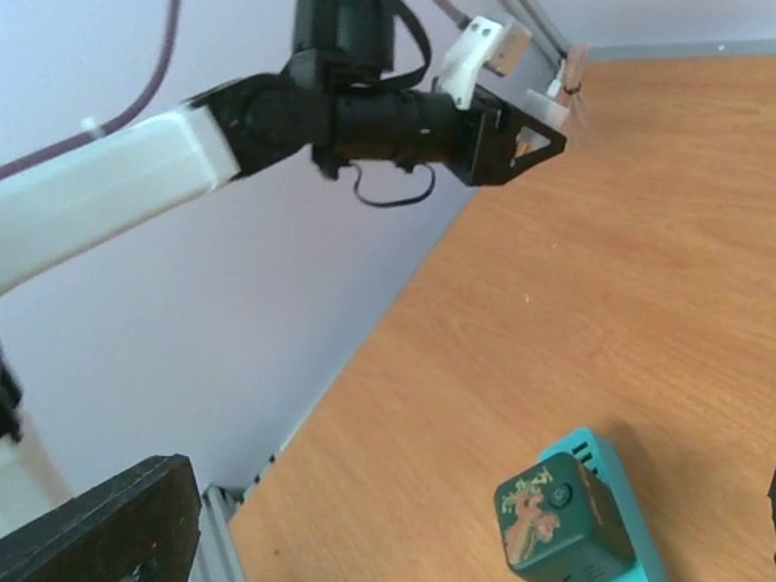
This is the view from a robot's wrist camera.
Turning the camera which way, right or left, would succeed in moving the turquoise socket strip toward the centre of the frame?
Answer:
Right
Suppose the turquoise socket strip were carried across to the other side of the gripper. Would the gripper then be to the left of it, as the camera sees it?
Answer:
No
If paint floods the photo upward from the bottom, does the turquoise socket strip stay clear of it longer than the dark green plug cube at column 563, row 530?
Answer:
Yes
